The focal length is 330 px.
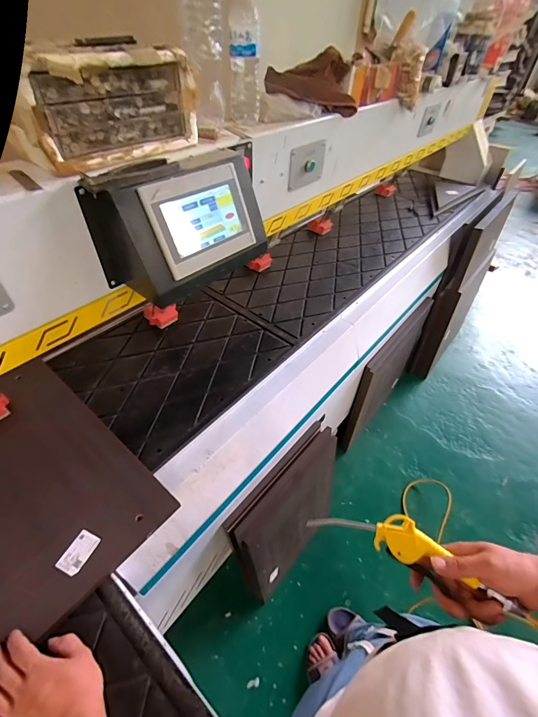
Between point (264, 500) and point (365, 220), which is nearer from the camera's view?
point (264, 500)

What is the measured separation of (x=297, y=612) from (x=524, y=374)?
1.89 m

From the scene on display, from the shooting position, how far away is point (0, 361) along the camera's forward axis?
21.06 inches

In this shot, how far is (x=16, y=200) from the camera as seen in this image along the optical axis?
453 millimetres

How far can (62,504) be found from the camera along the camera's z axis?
61.2 cm

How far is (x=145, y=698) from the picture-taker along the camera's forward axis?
44.8 centimetres

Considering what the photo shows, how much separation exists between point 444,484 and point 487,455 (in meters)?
0.31

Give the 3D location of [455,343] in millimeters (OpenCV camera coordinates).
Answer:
(1221, -98, 2194)

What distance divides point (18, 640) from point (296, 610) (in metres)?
1.03

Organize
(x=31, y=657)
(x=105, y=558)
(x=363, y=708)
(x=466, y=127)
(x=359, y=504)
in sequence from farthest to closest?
(x=466, y=127) → (x=359, y=504) → (x=105, y=558) → (x=31, y=657) → (x=363, y=708)

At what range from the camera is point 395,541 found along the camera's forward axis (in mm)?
452

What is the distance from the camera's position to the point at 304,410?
100.5 centimetres

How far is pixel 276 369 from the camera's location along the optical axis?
0.89 metres

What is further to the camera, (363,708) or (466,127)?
(466,127)

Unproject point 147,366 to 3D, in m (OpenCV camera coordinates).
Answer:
(-0.314, 0.020, 0.862)

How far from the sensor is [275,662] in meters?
1.12

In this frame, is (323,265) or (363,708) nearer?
(363,708)

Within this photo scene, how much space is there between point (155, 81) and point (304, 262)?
78.4 centimetres

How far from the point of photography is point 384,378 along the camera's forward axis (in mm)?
1838

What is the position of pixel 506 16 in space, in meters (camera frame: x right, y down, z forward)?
(1.026, -1.478, 1.445)

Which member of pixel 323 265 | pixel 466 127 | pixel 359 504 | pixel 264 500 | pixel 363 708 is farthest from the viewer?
pixel 466 127

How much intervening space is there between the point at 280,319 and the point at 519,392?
1737 millimetres

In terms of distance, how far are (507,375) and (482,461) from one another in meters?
0.72
